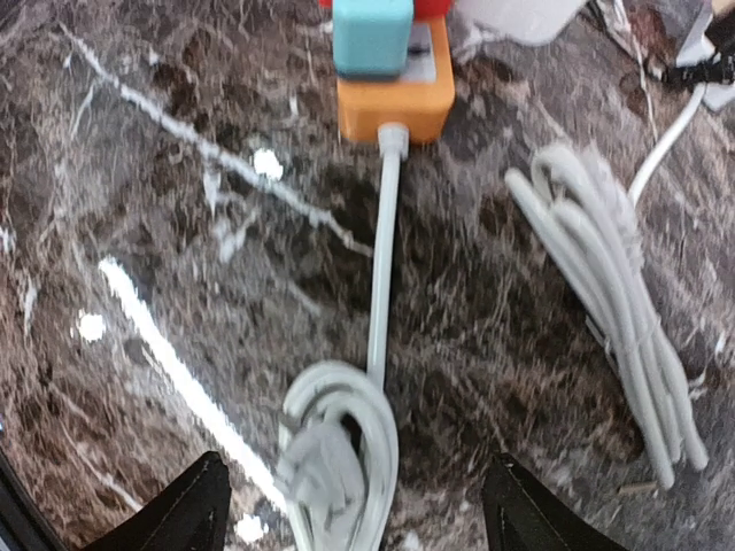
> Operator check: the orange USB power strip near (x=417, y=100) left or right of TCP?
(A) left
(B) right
B
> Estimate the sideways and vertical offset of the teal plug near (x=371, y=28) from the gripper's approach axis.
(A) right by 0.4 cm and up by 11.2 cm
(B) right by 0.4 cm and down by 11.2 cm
A
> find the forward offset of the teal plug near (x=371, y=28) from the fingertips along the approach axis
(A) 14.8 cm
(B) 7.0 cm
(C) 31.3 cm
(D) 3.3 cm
B
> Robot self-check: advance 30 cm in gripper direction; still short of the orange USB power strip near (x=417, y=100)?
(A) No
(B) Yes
A
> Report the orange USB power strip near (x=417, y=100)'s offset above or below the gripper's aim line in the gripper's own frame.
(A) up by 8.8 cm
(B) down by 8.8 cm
A
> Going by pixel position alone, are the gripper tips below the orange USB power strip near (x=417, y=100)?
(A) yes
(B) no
A
